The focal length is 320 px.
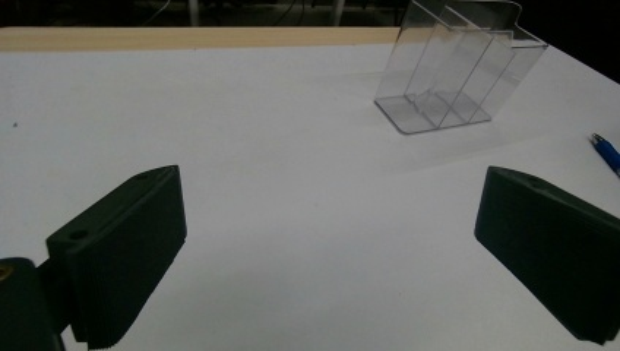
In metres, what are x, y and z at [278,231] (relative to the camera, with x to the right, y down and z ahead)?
(-0.021, 0.036, 0.207)

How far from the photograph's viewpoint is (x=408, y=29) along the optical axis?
0.880ft

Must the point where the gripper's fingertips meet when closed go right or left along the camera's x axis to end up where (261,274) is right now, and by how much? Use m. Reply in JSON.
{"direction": "left", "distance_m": 0.039}

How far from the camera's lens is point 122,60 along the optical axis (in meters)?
0.303

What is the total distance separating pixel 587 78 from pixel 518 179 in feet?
1.828

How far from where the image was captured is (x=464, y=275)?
20.8cm

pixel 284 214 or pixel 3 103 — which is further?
pixel 3 103

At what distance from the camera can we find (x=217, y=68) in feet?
1.062

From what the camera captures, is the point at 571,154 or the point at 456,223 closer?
the point at 456,223

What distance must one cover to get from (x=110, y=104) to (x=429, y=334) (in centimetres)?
28.6

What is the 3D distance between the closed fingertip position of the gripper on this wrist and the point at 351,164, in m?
0.152

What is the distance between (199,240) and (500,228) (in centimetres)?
16.1

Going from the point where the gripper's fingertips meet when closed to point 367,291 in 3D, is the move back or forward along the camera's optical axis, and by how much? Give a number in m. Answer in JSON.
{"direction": "forward", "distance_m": 0.078}

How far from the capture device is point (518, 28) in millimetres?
303

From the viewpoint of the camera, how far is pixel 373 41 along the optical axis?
47.2 cm

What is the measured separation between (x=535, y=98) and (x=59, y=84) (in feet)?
1.697

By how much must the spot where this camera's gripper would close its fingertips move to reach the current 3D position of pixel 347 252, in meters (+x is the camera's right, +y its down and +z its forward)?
(0.014, 0.048, 0.094)

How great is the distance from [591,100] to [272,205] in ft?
1.554

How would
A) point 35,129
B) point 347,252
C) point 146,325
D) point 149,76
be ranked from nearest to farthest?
point 146,325
point 347,252
point 35,129
point 149,76

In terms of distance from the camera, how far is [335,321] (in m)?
0.175

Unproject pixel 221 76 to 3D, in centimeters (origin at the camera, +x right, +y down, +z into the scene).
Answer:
(-8.8, -9.8, 31.5)

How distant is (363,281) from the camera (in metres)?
0.193

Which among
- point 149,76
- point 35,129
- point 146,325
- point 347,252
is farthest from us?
point 149,76

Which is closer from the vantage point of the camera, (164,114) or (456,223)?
(456,223)

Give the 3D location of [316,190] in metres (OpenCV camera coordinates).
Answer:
(0.005, 0.011, 0.236)

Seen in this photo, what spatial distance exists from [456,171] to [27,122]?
13.44 inches

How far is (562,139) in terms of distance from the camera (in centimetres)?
34.5
